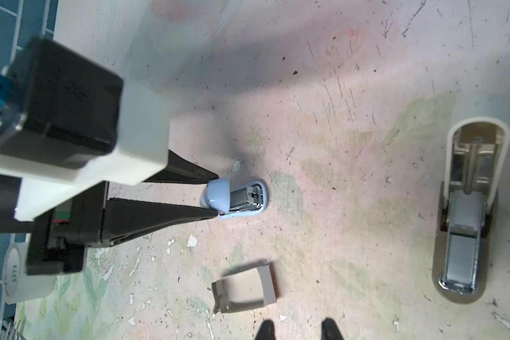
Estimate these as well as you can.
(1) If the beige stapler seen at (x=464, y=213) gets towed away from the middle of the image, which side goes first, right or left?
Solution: right
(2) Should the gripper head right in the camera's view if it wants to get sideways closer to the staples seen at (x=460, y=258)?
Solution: yes
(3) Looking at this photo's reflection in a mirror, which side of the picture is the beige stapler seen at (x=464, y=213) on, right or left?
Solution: left
